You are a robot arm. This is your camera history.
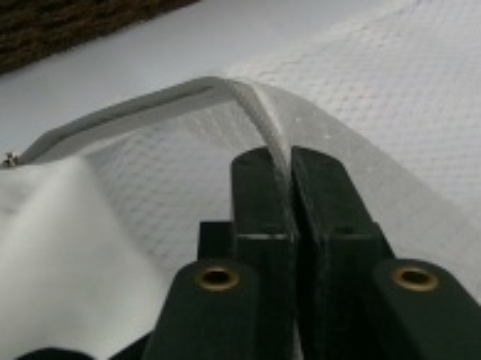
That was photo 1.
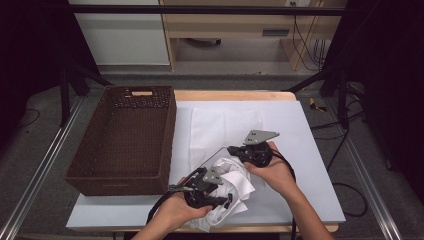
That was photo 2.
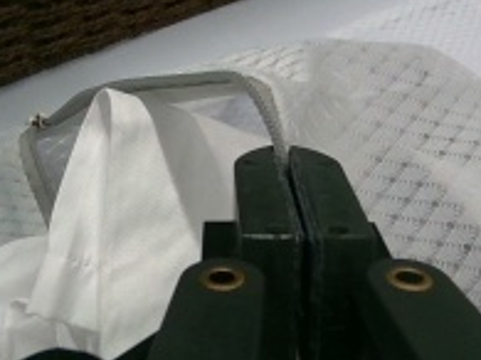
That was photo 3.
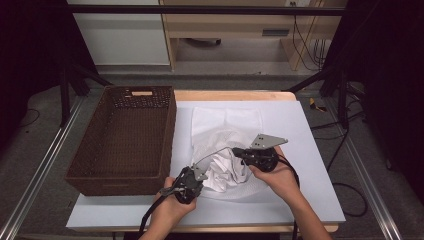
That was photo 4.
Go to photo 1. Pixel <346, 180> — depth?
9.4 cm

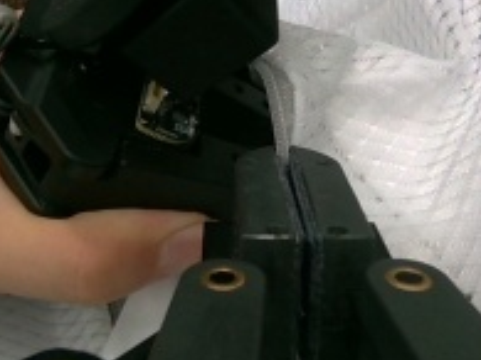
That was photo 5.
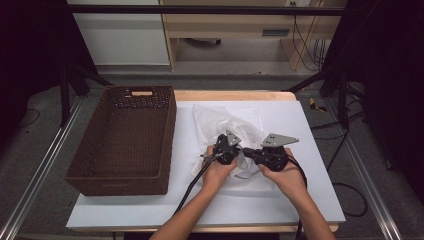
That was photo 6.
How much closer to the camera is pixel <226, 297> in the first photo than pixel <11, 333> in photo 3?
10.0 cm

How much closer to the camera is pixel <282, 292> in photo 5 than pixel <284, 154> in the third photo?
3.7 cm

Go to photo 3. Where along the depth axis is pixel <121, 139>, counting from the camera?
13.0 cm

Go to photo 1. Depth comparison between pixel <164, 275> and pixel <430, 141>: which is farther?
pixel <430, 141>

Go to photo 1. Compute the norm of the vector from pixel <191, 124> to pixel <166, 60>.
5.4 cm

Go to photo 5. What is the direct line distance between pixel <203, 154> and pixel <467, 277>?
6.8 cm

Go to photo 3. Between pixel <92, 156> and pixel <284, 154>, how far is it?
5.0 cm

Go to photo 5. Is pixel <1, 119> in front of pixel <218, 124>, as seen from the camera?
yes

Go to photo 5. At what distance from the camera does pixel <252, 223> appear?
8.1 cm

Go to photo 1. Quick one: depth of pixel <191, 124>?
24.6 cm

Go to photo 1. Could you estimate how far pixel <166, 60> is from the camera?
28.1 cm

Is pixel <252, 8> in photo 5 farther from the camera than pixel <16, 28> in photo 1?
no

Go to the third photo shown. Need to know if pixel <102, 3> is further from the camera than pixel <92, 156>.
yes

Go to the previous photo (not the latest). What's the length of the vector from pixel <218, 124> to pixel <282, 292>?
9.2 cm

